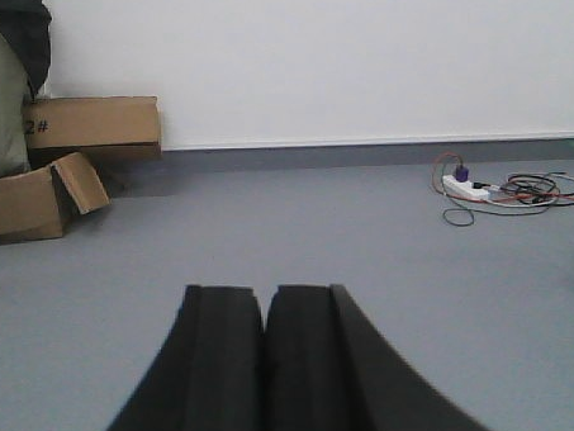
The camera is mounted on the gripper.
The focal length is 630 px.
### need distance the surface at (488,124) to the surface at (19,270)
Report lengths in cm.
192.1cm

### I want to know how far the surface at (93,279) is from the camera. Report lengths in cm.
184.2cm

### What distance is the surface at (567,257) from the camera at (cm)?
201.3cm

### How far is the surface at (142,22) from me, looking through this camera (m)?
2.328m

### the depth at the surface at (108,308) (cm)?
171.2cm

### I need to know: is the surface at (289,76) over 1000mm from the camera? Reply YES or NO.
YES

